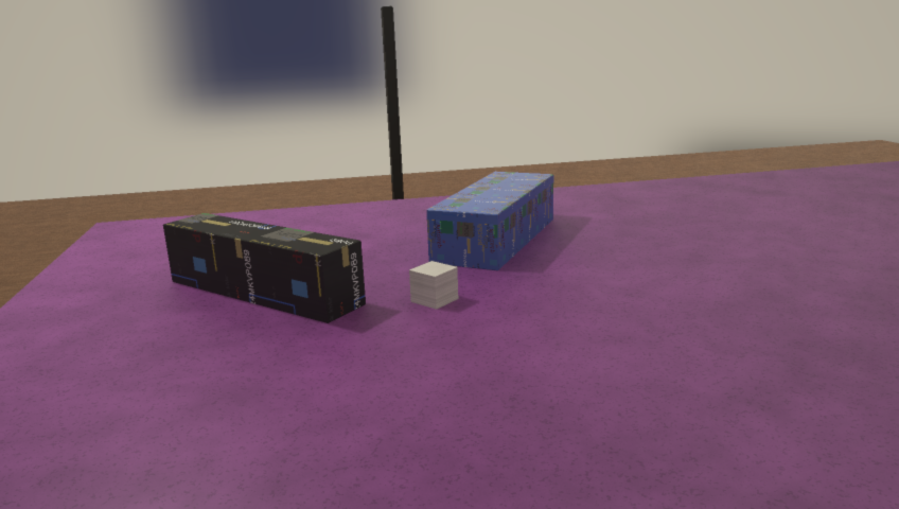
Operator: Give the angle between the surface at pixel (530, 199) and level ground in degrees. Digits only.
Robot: 89
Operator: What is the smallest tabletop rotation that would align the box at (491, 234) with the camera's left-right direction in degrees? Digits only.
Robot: 66
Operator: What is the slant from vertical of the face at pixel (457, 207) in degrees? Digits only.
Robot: 88
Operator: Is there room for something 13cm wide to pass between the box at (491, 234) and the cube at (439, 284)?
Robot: Nope.
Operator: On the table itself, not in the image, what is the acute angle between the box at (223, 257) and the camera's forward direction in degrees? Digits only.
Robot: 55
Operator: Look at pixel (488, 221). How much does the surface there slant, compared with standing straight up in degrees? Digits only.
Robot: 0
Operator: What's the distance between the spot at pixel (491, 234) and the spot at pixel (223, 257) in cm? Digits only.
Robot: 28
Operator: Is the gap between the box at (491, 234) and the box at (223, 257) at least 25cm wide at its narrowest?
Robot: Nope.
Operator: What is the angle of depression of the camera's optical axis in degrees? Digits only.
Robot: 18
